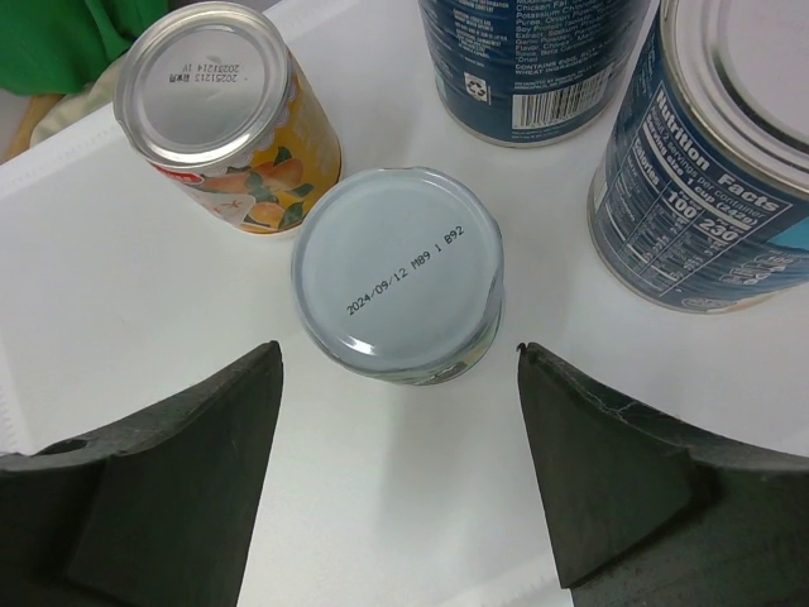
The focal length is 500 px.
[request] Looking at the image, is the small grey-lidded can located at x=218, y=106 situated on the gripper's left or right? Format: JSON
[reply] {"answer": "left"}
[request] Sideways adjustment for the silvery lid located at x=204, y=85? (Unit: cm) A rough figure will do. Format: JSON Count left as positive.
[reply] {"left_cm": 7}
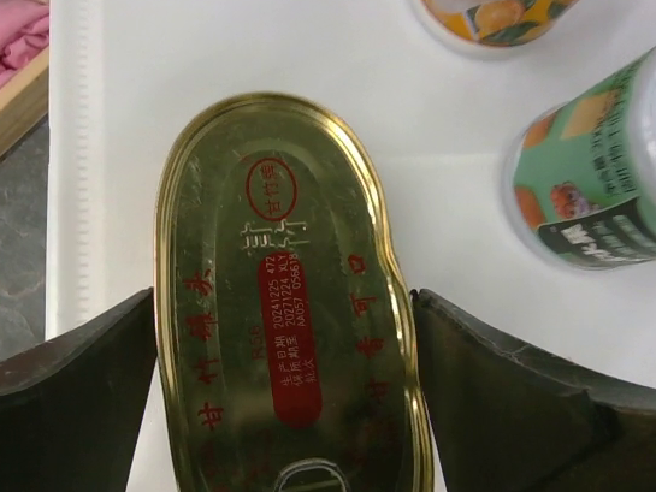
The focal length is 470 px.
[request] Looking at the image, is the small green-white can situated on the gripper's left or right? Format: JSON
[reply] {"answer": "right"}
